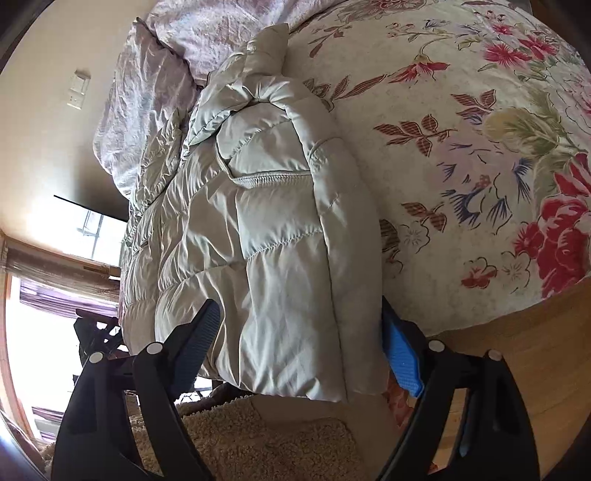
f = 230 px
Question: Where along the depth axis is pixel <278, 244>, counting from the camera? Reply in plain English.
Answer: Pixel <278, 244> lies at roughly 131 mm from the camera.

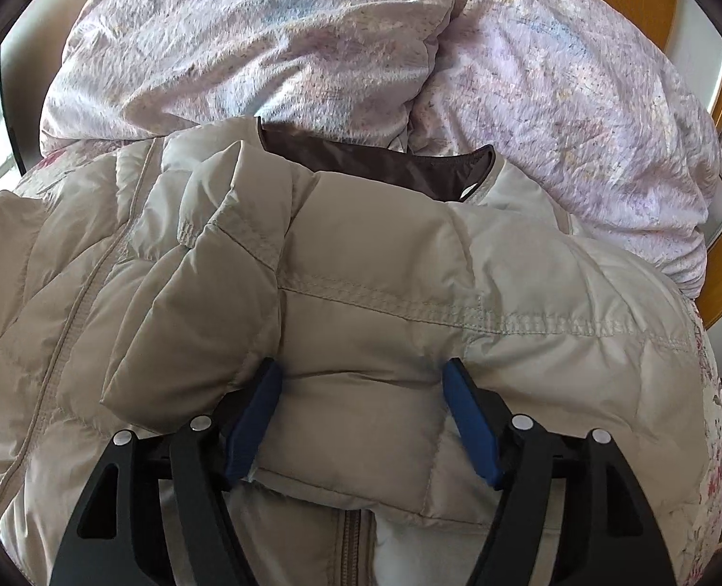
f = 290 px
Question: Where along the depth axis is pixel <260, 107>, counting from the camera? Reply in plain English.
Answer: Pixel <260, 107> lies at roughly 213 mm from the camera.

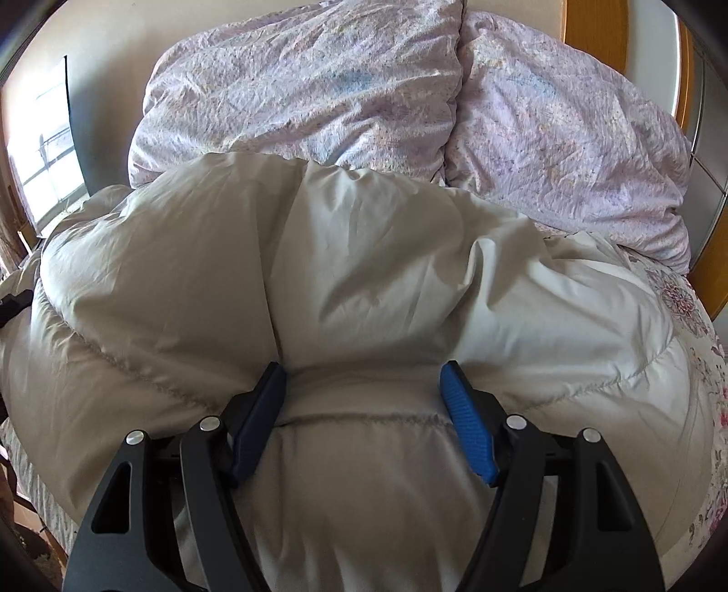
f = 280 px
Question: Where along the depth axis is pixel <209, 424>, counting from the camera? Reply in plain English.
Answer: Pixel <209, 424> lies at roughly 70 mm from the camera.

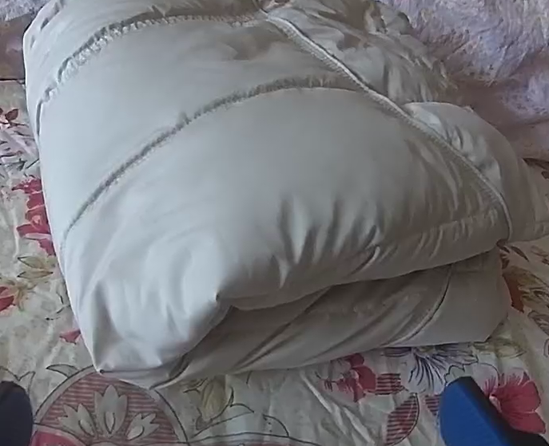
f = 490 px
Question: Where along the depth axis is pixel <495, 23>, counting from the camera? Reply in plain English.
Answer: Pixel <495, 23> lies at roughly 463 mm from the camera.

